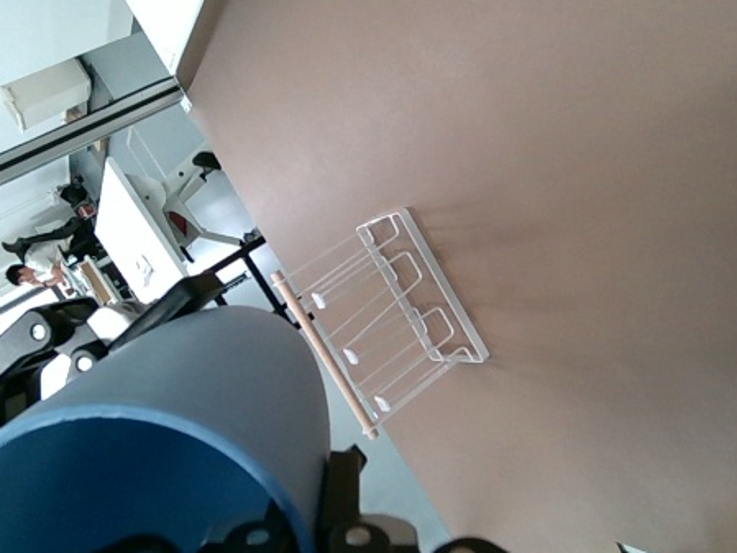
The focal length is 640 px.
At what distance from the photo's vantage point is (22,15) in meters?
2.71

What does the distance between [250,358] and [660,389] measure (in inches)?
22.67

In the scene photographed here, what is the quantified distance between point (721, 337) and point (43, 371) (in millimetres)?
506

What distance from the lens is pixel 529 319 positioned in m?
0.73

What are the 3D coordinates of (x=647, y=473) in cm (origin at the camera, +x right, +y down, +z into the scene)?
(31.5, 22.2, 71.8)

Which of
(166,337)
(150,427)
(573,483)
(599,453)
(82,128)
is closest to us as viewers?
(166,337)

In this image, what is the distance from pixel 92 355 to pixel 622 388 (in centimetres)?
57.0

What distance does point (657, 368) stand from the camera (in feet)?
2.01

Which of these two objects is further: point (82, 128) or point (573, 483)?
point (82, 128)

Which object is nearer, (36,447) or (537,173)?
(36,447)

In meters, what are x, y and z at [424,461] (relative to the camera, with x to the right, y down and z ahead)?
(0.113, 0.375, 1.297)

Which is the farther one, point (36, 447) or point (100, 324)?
point (100, 324)

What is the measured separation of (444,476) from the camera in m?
1.26

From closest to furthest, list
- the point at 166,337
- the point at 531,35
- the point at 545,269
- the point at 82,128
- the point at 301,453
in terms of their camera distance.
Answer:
the point at 301,453
the point at 166,337
the point at 531,35
the point at 545,269
the point at 82,128

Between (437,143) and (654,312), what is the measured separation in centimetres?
28.0

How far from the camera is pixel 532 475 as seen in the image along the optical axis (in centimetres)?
95.0

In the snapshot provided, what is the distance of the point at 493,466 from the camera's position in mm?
1045

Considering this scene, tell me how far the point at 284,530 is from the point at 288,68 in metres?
0.81

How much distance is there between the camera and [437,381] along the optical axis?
3.389ft

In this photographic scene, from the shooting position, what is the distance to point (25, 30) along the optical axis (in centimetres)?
281.7

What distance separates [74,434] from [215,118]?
1.08 m

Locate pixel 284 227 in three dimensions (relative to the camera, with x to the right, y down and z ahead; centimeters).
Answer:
(-15.7, -9.3, 119.1)

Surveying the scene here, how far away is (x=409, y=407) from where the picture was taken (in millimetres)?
1199
